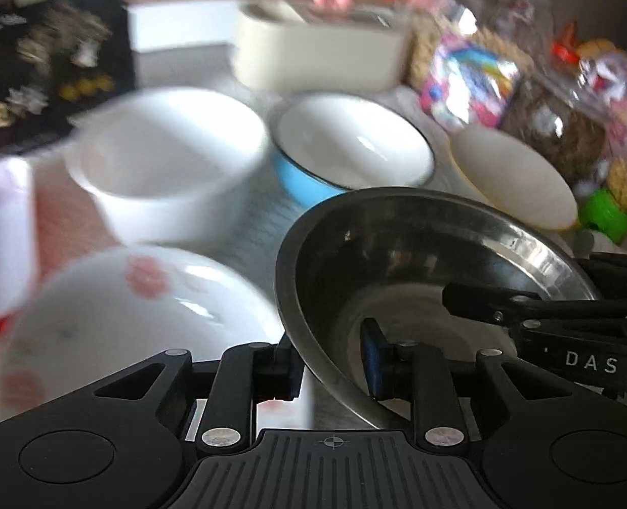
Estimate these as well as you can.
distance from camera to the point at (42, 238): 11 inches
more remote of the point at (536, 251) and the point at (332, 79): The point at (332, 79)
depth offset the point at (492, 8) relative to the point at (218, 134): 4 inches
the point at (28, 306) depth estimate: 8 inches
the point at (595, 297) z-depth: 6 inches
